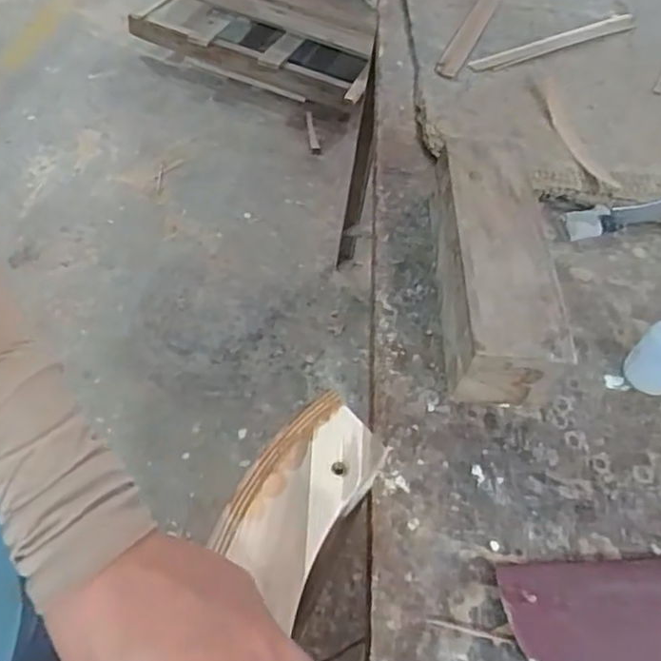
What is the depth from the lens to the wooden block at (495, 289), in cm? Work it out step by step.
Opposite edges: (490, 145), (514, 405)
Real size across the line of sight: about 19.6 cm
Size in the image = sqrt((514 - 490)^2 + (405 - 145)^2) = 261 px
Focal length: about 640 px
Distance from the camera = focal length * real size / size in the image = 640 * 19.6 / 261 = 48.1 cm
